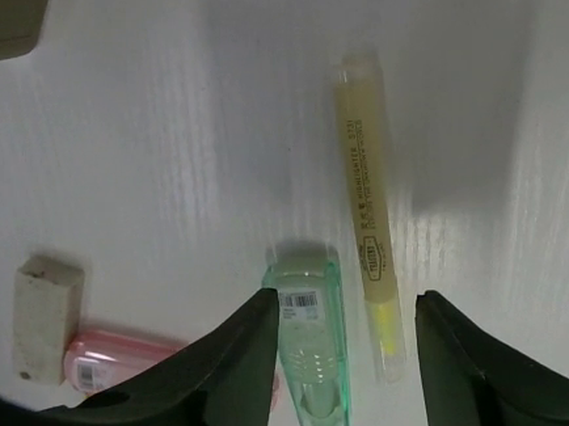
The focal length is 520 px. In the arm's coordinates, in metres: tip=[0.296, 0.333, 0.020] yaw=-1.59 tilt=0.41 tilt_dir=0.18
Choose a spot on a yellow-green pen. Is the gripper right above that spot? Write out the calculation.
Yellow-green pen: at (359, 80)
Spot straight below the gripper: (354, 247)
Error right in the picture ≈ 0.002 m
Error up in the picture ≈ 0.055 m
Picture right, in the arm's axes = (cos(yaw), sin(yaw)) = (cos(-1.59), sin(-1.59)) = (-0.019, -1.000)
Picture up, in the arm's axes = (-sin(yaw), cos(yaw)) = (1.000, -0.019)
Move = error right × picture right + error up × picture up = 0.002 × (-0.019, -1.000) + 0.055 × (1.000, -0.019) = (0.055, -0.003) m
Goal = tip + move = (0.296, 0.333) + (0.055, -0.003) = (0.351, 0.330) m
Length of the move = √(0.055² + (-0.003)²) = 0.055 m
Lined up (within 0.02 m)? 0.055 ≥ 0.02, so no
